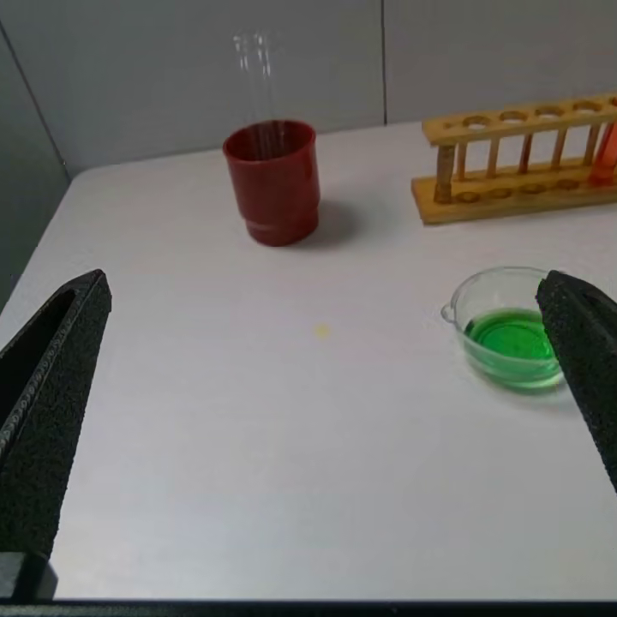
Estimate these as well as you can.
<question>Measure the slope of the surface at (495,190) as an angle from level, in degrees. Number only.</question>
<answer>5</answer>
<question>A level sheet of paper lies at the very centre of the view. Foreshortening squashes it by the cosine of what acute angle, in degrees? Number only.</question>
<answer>47</answer>
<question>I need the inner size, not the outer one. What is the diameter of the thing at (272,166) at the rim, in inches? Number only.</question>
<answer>3</answer>
